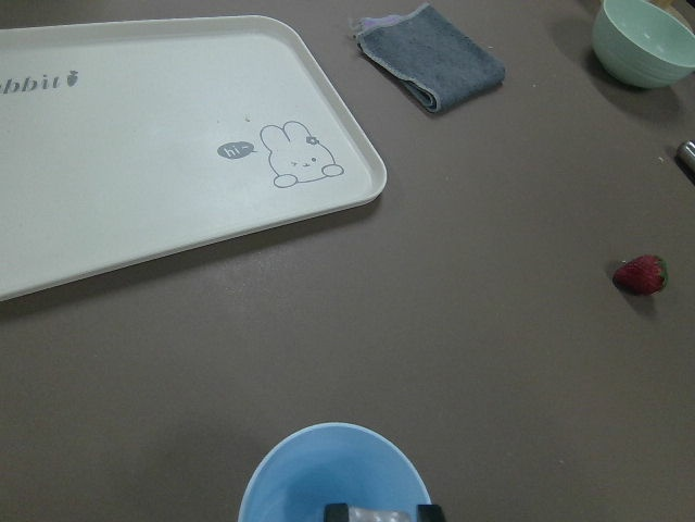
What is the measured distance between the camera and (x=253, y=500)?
198mm

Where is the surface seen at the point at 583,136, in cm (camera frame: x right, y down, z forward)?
(24.4, -13.2, 52.4)

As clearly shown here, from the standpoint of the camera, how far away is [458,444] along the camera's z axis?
0.31m

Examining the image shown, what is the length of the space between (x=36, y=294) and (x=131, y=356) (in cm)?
6.6

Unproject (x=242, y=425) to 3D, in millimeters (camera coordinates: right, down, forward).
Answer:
(-58, 89, 278)

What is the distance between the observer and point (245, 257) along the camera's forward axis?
0.34m

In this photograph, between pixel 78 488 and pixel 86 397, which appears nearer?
pixel 78 488

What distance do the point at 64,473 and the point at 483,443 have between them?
9.10 inches

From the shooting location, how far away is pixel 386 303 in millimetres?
347

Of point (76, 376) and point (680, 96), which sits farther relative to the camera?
point (680, 96)

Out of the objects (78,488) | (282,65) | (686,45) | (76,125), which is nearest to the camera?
(78,488)

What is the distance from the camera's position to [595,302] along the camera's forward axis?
1.314 ft

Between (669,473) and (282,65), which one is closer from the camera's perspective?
(669,473)

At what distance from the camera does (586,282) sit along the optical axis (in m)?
0.41

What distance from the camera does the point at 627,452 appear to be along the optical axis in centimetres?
33.5

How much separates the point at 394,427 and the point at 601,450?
5.64 inches

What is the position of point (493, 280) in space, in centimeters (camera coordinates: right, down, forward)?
(11.1, 1.2, 38.5)

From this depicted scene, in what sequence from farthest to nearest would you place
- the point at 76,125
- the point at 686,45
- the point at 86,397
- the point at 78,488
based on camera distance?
the point at 686,45
the point at 76,125
the point at 86,397
the point at 78,488

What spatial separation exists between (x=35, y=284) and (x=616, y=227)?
0.46 m

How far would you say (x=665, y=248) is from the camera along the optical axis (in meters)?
0.46

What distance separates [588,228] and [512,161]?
0.297ft

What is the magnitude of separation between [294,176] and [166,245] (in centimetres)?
11.1

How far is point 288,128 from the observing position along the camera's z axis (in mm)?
410
